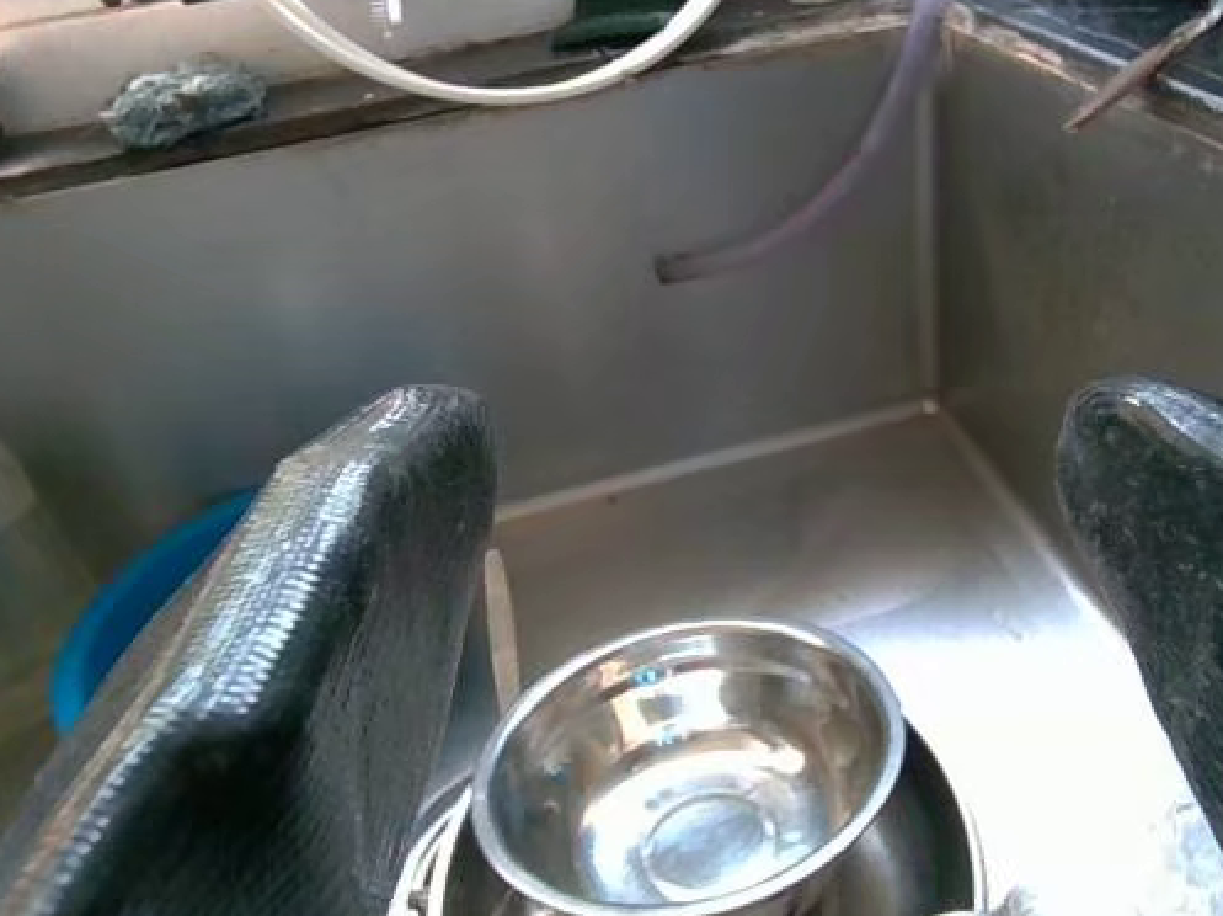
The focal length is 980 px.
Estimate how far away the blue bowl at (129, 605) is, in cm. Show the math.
Actual span ≈ 10.3 cm
Edges: (52, 700), (209, 508)
Span in pixels = sqrt((209 - 52)^2 + (700 - 508)^2) = 248 px
Depth = focal length * actual span / span in pixels = 980 * 10.3 / 248 = 40.7 cm
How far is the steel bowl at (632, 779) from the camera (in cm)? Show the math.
Actual span ≈ 14.4 cm
Edges: (476, 779), (894, 779)
Span in pixels = 894 - 476 = 418 px
Depth = focal length * actual span / span in pixels = 980 * 14.4 / 418 = 33.8 cm
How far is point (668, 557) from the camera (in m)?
0.479
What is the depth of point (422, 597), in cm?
7.9
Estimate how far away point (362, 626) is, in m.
0.065
